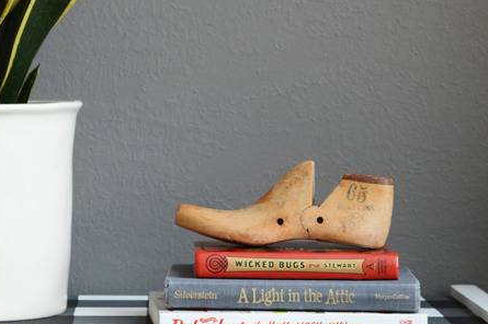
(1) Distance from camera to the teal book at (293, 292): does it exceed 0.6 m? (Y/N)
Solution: Y.
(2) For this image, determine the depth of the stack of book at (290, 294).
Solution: 1.46 m.
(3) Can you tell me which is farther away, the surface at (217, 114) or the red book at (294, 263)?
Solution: The surface at (217, 114).
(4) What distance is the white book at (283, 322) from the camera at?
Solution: 1.45 m.
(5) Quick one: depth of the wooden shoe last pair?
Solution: 1.52 m.
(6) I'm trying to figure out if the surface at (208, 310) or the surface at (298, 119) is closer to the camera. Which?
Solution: The surface at (208, 310).
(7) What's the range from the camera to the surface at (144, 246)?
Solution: 1.72 m.
